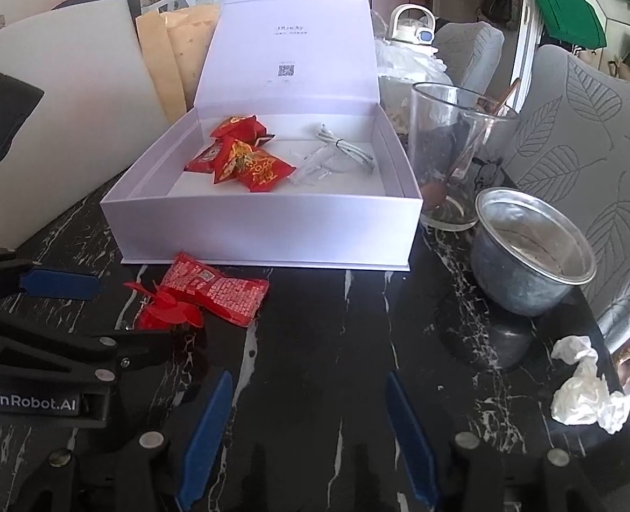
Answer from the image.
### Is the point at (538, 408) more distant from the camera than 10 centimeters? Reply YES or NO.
YES

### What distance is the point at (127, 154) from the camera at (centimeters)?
36.7 centimeters

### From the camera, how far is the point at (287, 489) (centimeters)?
12.6 centimeters

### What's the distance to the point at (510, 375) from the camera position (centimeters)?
16.7 centimeters

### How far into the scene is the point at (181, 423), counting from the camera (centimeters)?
7.8 centimeters

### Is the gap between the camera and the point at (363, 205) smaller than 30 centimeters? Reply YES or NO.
YES

